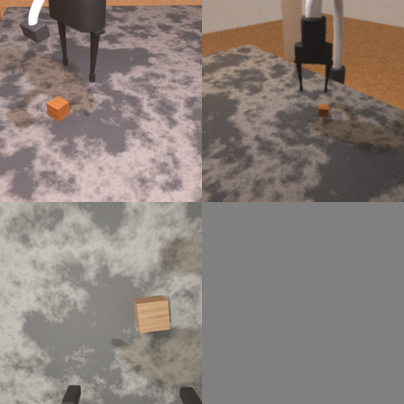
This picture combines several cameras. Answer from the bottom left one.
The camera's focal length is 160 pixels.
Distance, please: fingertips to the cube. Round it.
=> I estimate 0.10 m.
